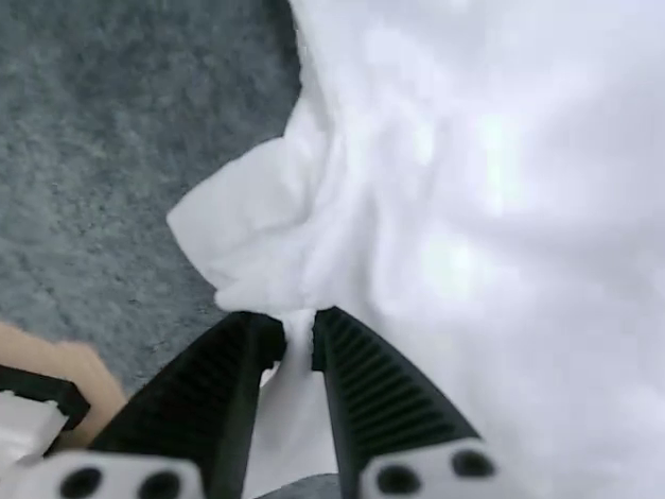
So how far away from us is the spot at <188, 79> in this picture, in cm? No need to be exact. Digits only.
11
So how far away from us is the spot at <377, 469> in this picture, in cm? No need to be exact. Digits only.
8
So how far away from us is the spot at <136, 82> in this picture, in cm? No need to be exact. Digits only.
11
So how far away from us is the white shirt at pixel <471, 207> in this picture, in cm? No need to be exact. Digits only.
12
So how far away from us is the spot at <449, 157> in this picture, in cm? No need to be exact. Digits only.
12
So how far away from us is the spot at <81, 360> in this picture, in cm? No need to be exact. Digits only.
16
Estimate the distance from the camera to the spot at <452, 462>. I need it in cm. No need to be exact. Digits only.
8
